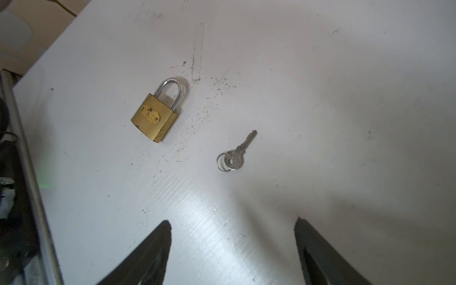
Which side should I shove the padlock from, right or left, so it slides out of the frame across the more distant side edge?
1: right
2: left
2
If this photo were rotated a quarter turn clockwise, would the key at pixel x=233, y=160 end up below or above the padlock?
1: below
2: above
1
